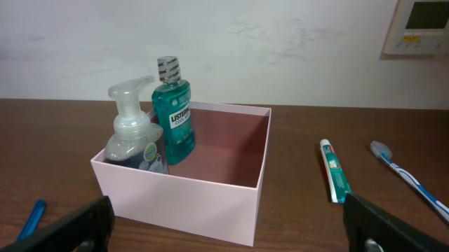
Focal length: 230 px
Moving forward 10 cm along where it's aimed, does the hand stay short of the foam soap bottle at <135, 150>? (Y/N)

Y

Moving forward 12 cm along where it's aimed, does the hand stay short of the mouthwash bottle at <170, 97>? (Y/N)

Y

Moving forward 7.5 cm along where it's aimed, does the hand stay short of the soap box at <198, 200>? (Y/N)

Y

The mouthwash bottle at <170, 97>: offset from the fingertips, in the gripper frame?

Go 7.8 cm to the left, 3.1 cm down and 25.0 cm forward.

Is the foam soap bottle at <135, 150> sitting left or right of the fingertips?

Left, as far as I can tell.

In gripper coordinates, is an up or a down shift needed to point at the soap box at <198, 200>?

To aim directly at the soap box at <198, 200>, the end effector must shift, in its own frame, down.

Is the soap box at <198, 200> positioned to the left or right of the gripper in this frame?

Confirmed: left.

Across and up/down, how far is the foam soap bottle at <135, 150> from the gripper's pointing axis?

The in-plane displacement from the gripper axis to the foam soap bottle at <135, 150> amounts to 10.3 cm to the left and 6.6 cm down.

